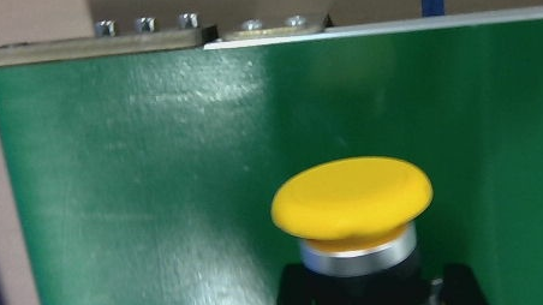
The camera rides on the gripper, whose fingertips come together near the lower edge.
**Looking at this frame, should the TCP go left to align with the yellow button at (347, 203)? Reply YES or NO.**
YES

